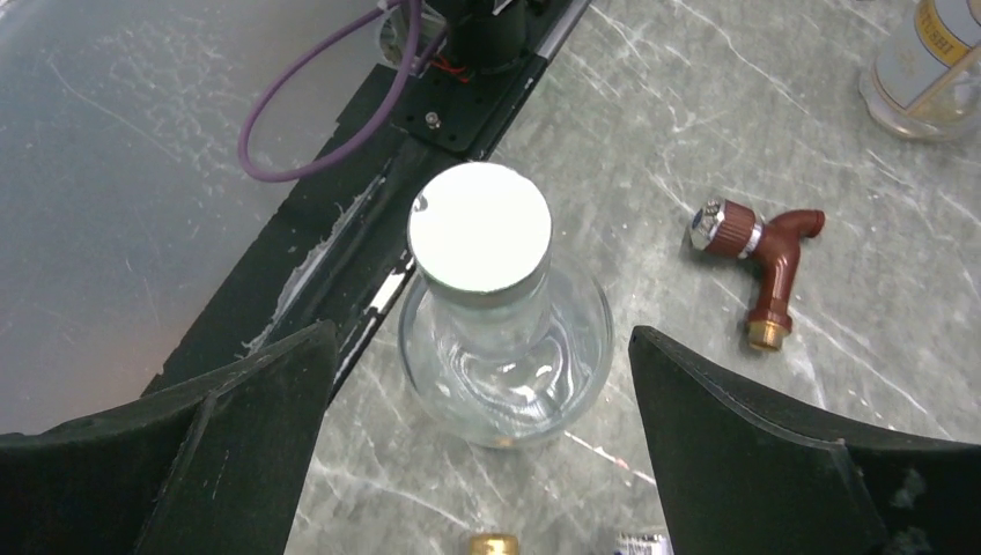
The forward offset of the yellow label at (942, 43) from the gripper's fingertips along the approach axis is 231 millimetres.
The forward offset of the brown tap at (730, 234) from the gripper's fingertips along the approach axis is 148 millimetres.
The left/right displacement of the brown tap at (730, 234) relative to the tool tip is 154 millimetres to the right.
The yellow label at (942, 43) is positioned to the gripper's right.
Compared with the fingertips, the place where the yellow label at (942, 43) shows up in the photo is higher.
